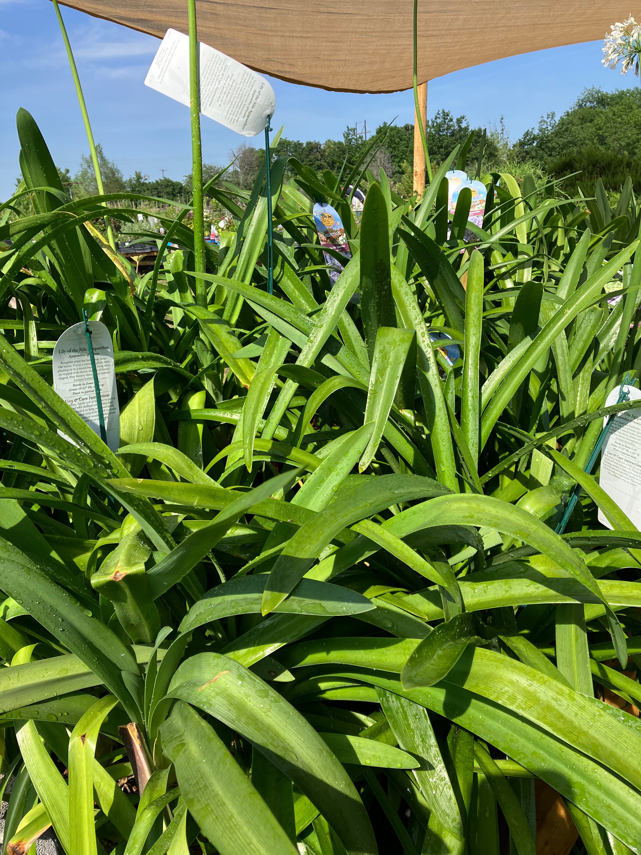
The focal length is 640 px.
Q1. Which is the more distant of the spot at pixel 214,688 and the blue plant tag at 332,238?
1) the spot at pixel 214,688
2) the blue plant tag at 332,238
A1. 2

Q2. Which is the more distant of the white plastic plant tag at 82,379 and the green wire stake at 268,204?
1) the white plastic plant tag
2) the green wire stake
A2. 2

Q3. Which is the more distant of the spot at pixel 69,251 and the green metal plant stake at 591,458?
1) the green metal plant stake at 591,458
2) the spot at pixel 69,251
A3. 2

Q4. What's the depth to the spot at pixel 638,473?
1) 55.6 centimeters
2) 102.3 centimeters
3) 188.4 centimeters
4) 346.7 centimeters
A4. 1

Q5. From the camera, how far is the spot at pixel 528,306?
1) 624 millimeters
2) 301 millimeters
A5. 1

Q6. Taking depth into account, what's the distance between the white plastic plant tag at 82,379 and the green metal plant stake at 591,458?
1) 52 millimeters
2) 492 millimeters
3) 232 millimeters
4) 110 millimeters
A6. 2

